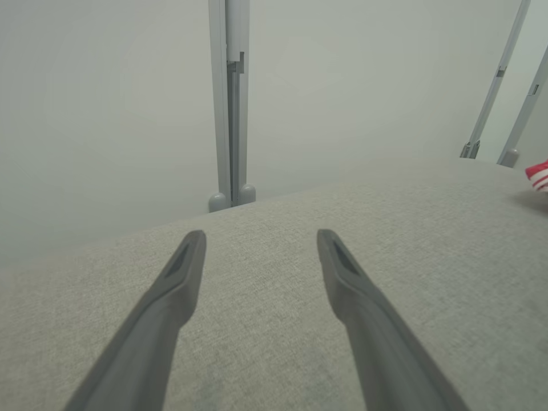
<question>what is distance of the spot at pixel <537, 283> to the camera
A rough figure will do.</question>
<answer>21cm</answer>
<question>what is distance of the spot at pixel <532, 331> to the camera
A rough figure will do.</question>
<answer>17cm</answer>
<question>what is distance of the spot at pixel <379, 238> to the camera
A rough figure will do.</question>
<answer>25cm</answer>
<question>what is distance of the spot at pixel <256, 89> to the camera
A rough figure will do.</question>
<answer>56cm</answer>
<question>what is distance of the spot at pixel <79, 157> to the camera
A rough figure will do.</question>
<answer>42cm</answer>
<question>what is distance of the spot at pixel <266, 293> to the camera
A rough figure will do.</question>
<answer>19cm</answer>
